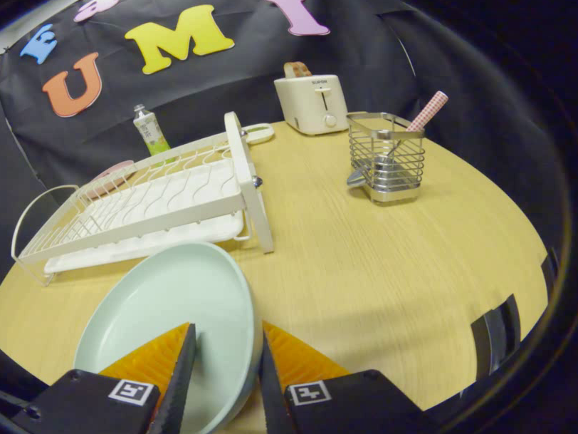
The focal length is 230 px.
Seen from the camera, the table at x=373, y=274 lies at a depth of 19 cm.
The estimated depth of the rack at x=145, y=202 from the camera is 35 cm.
Measured from the camera, the point at x=72, y=140 is 55 cm away.
Going straight from the rack at x=145, y=202 to the table at x=373, y=274 covers 38 cm.
Depth comparison of the point at x=185, y=201 and the point at x=59, y=203: the farther is the point at x=59, y=203.
